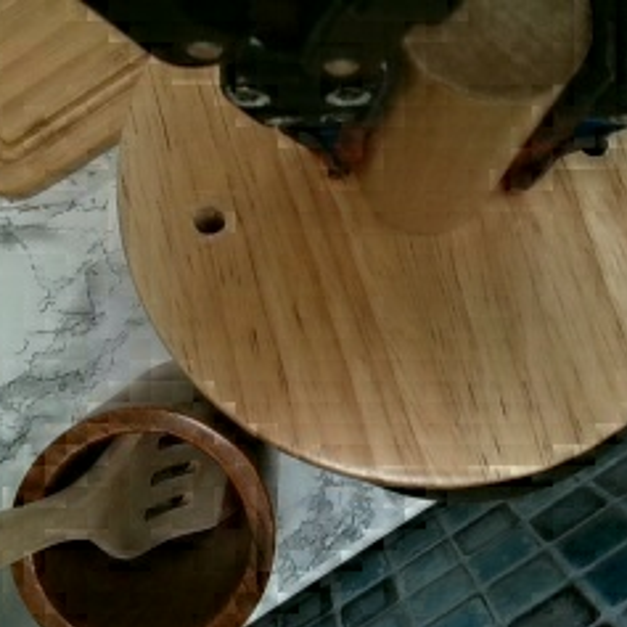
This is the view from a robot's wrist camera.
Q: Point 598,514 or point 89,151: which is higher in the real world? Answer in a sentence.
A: The one that's higher is point 598,514.
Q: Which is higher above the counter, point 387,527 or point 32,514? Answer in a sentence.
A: The one that's higher is point 32,514.
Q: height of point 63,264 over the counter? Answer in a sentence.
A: Point 63,264 is 0 millimetres above the counter.
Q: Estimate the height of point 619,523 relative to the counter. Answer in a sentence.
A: Point 619,523 is 94 millimetres above the counter.
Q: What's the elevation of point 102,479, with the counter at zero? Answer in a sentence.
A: Measured up from the counter, point 102,479 is at 125 millimetres.
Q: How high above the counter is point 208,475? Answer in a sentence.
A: Measured up from the counter, point 208,475 is at 33 millimetres.
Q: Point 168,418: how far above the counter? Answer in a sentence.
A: Relative to the counter, the height of point 168,418 is 149 millimetres.
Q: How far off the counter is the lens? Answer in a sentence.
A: The lens's height over the counter is 417 millimetres.
